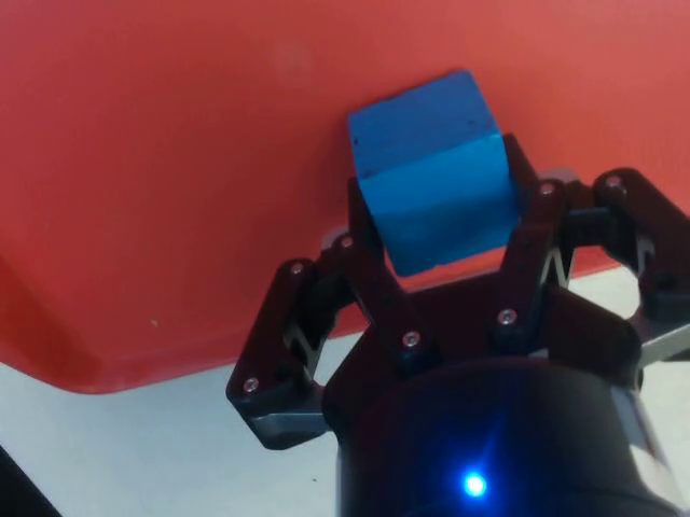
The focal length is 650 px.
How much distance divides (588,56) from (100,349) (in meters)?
0.27

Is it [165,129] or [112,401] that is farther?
[112,401]

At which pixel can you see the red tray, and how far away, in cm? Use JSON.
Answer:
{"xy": [161, 162], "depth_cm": 27.7}

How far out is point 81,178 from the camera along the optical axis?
28.1cm

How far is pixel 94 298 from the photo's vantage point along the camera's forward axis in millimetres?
327

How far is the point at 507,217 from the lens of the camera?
0.685ft

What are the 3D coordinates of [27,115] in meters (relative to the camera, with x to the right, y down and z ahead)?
(-0.126, -0.061, 0.261)

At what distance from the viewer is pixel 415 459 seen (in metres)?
0.11

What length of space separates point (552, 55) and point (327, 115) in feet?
0.29

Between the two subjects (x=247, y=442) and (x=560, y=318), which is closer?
(x=560, y=318)

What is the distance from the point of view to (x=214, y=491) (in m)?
0.45

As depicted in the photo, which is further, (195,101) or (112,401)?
(112,401)

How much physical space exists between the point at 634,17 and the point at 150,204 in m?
0.21

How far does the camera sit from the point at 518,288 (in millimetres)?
143

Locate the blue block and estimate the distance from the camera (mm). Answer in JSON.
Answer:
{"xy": [435, 189], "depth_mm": 205}

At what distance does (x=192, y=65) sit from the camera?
248mm

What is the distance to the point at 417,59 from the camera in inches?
9.82

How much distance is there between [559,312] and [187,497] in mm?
373

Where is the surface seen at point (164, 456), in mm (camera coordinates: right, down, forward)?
(-116, 119, 420)
